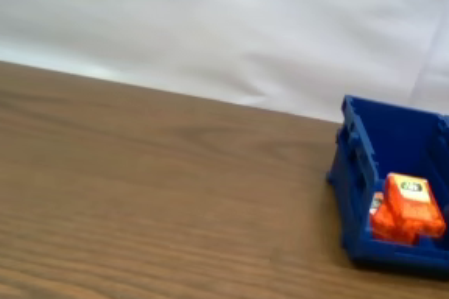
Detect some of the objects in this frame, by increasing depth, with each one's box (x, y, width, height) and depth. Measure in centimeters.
- orange package: [369, 192, 46, 52]; 39.9 cm
- orange package: [384, 173, 62, 68]; 41.3 cm

